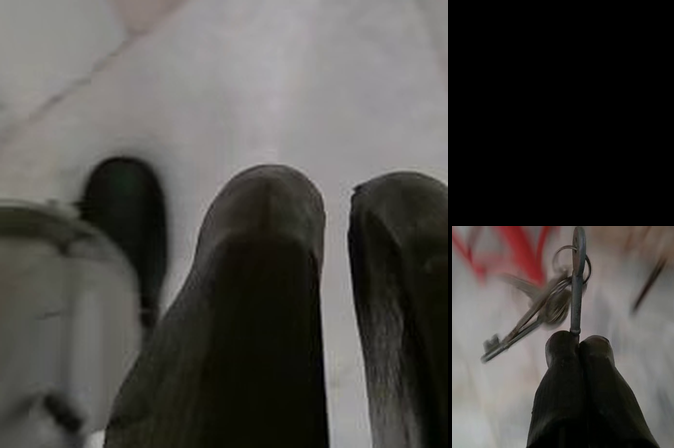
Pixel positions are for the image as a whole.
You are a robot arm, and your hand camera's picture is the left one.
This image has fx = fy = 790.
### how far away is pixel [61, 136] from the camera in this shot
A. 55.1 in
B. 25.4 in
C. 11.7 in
B

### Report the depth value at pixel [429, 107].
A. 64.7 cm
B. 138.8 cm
A

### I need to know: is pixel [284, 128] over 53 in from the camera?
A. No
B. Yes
A

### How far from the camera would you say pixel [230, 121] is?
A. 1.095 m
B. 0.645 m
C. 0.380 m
B

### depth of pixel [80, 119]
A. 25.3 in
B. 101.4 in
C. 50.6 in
A

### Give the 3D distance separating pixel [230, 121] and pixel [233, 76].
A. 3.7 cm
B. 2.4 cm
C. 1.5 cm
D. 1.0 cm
A

